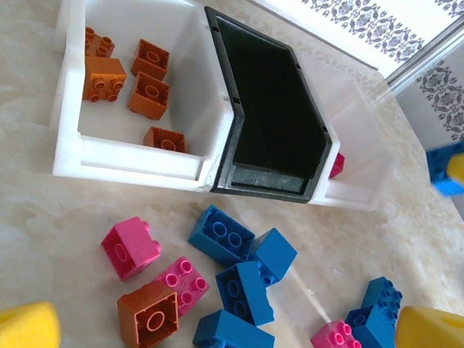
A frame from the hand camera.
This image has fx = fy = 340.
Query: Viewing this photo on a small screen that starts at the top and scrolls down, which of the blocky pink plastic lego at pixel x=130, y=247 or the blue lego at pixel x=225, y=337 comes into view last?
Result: the blue lego
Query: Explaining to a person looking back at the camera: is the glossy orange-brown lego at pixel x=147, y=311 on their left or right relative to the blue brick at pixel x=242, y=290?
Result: right
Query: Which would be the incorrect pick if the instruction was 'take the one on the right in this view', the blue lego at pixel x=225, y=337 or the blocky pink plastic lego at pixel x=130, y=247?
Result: the blocky pink plastic lego
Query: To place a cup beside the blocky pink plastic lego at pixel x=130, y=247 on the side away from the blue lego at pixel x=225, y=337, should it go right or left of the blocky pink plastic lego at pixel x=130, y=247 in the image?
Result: left
